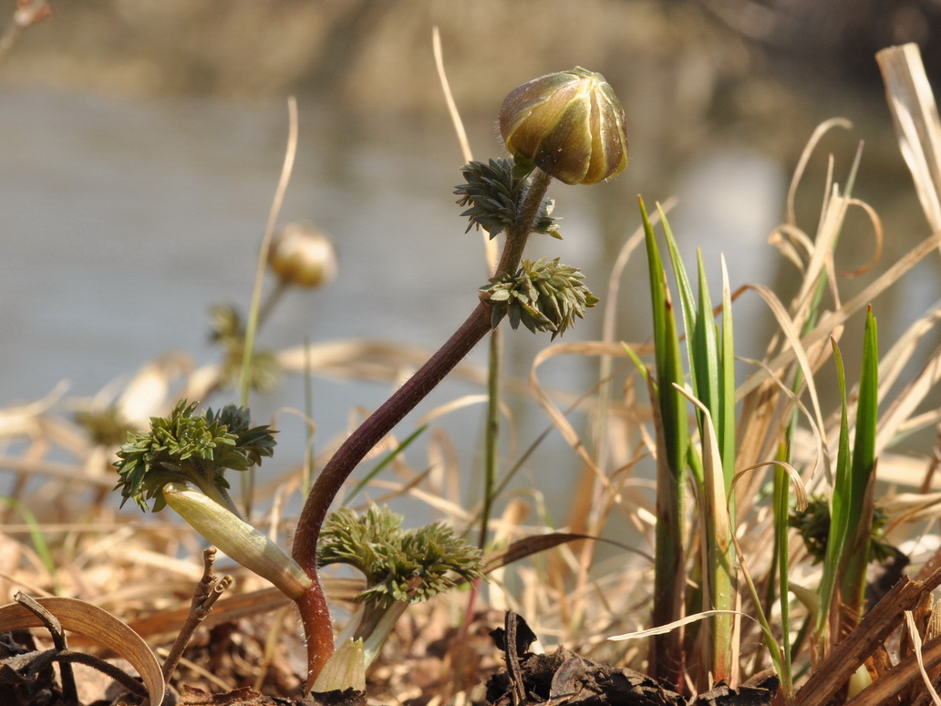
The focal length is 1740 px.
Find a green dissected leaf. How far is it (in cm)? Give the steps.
Pixel: (190, 453)
Edges: (119, 473), (272, 429)
Size in the image = √((272 − 119)² + (473 − 429)²) = 159 px
Actual size ≈ 2.8 cm
Distance from the camera = focal length × actual size ÷ size in the image = 1740 × 2.8 ÷ 159 = 30.6 cm
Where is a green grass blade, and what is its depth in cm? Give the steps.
Pixel: (665, 466)
Edges: (642, 202), (672, 680)
Size in the image = √((672 − 642)² + (680 − 202)²) = 479 px
Actual size ≈ 9.6 cm
Distance from the camera = focal length × actual size ÷ size in the image = 1740 × 9.6 ÷ 479 = 34.9 cm
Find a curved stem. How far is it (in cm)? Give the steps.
Pixel: (384, 426)
Edges: (307, 690), (541, 173)
Size in the image = √((541 − 307)² + (690 − 173)²) = 567 px
Actual size ≈ 9.9 cm
Distance from the camera = focal length × actual size ÷ size in the image = 1740 × 9.9 ÷ 567 = 30.4 cm
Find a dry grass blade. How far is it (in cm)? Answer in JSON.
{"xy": [926, 153], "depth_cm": 42.4}
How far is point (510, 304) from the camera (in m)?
0.288
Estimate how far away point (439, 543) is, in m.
0.323
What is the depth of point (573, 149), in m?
0.280
